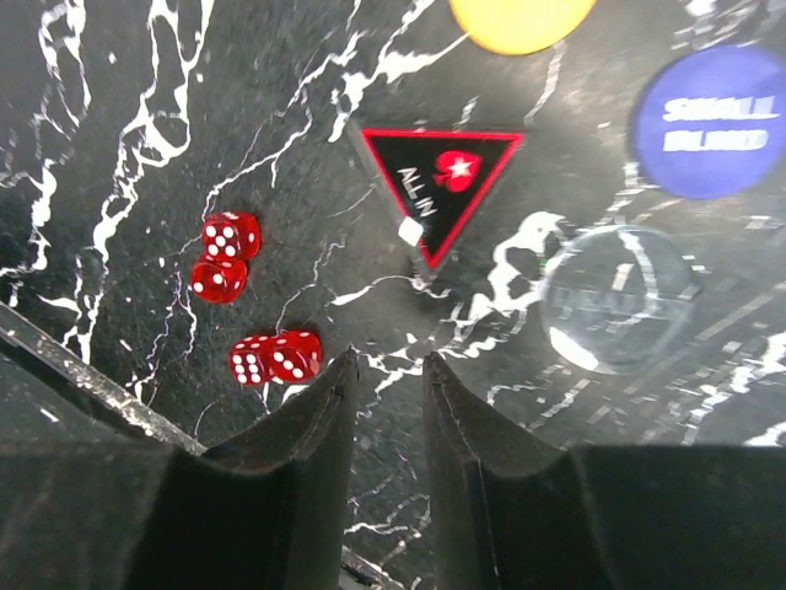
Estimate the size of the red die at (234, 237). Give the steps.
True size ≈ 2.3 cm
Opposite edges: (203, 237), (260, 237)
Size in pixels = 260 − 203 = 57 px
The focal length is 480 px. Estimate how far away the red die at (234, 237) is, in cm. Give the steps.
Depth = focal length × true size ÷ size in pixels = 480 × 2.3 ÷ 57 = 19.4 cm
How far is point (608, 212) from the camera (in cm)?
17.6
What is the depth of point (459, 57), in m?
0.17
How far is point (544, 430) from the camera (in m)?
0.21
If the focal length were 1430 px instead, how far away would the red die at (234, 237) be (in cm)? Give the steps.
Depth = focal length × true size ÷ size in pixels = 1430 × 2.3 ÷ 57 = 57.7 cm
